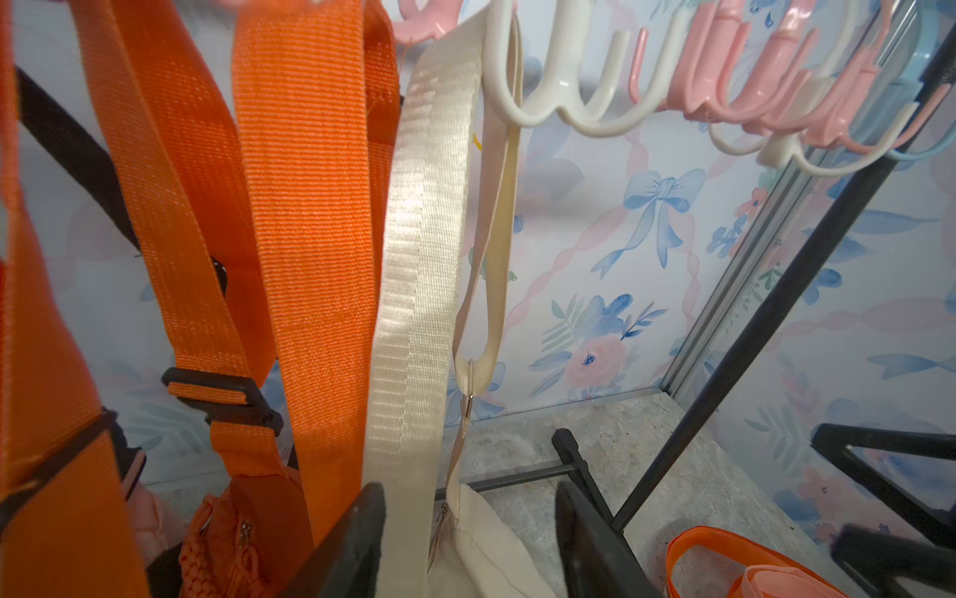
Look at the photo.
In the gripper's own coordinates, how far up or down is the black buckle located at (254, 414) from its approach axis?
Down by 4.7 cm.
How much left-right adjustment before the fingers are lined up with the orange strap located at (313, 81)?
Left by 4.7 cm.
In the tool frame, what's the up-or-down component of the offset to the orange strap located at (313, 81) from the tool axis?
Up by 9.8 cm.
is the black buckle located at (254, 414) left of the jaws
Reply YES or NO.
YES.
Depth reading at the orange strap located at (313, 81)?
Roughly 9.9 cm.
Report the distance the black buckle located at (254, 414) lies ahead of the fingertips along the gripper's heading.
Roughly 7.8 cm.
